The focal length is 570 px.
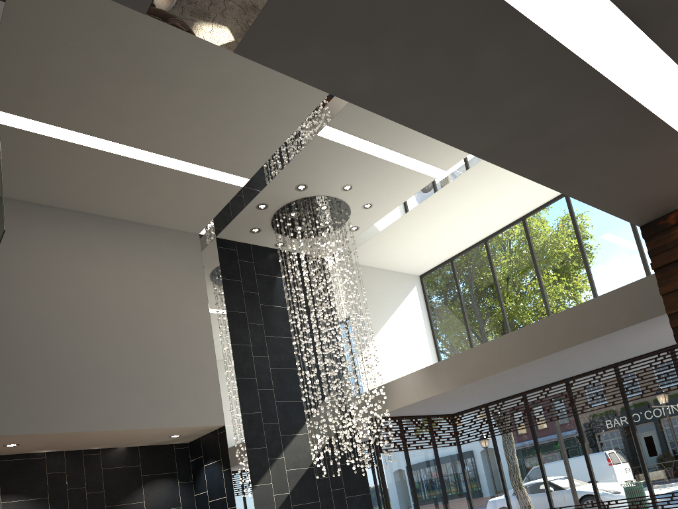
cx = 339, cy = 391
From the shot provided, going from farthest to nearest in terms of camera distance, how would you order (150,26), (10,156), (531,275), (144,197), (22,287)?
1. (531,275)
2. (144,197)
3. (22,287)
4. (10,156)
5. (150,26)

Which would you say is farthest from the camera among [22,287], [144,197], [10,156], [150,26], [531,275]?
[531,275]

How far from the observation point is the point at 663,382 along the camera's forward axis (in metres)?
8.70

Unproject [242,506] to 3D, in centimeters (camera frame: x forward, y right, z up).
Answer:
(833, -141, -166)

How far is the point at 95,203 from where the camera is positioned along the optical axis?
7861 mm

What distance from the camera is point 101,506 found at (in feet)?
27.4

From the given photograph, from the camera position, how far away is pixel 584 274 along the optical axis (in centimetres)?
968

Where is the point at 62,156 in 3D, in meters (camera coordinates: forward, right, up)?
(6.84, -3.31, 2.82)

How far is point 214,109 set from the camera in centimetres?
652

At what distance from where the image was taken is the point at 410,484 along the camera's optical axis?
10.6m

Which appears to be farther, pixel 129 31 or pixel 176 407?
pixel 176 407

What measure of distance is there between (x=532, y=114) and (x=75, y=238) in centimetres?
701

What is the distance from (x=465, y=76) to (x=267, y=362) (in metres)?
7.32

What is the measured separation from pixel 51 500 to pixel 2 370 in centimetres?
209

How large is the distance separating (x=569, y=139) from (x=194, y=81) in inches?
186

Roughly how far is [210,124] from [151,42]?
4.22ft

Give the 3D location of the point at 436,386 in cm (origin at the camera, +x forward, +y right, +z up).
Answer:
(917, 157, 8)

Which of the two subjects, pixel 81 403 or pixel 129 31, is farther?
pixel 81 403

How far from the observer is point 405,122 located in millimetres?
2422

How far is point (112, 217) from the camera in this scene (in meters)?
8.27

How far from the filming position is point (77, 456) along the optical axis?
27.3 feet

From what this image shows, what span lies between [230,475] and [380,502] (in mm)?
2924

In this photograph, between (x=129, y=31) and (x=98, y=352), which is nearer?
(x=129, y=31)
